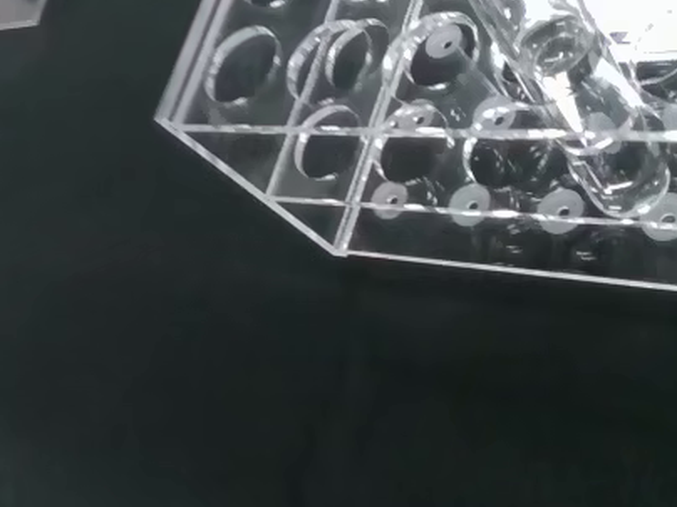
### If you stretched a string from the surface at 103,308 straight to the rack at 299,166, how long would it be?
The 3D distance between the surface at 103,308 and the rack at 299,166 comes to 0.104 meters.

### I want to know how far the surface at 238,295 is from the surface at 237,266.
As the crow flies, the surface at 238,295 to the surface at 237,266 is 0.009 meters.

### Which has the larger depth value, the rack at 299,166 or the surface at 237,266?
Between the rack at 299,166 and the surface at 237,266, the more distant from the lens is the surface at 237,266.

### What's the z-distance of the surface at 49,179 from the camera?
The camera is separated from the surface at 49,179 by 0.368 meters.

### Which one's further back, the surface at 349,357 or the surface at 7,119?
Comparing the surface at 349,357 with the surface at 7,119, the object at greater depth is the surface at 7,119.

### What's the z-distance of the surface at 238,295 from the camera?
The estimated depth of the surface at 238,295 from the camera is 0.296 meters.

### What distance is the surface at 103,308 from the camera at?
In this image, the depth of the surface at 103,308 is roughly 0.327 meters.

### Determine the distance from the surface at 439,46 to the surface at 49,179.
The vector from the surface at 439,46 to the surface at 49,179 has a length of 0.166 meters.

